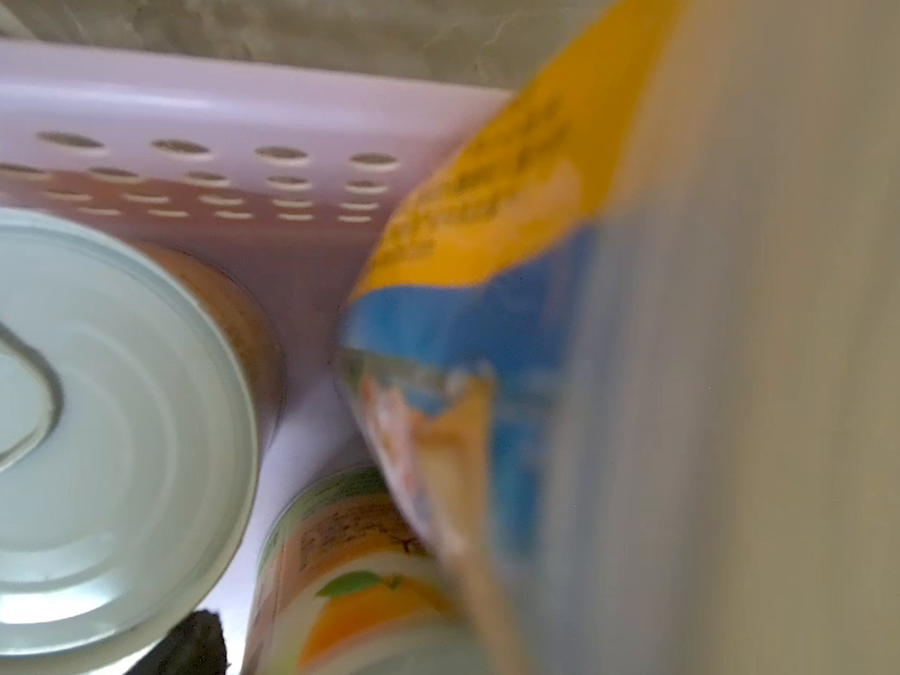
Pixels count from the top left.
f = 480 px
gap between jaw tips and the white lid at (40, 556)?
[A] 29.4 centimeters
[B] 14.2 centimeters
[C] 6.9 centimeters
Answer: C
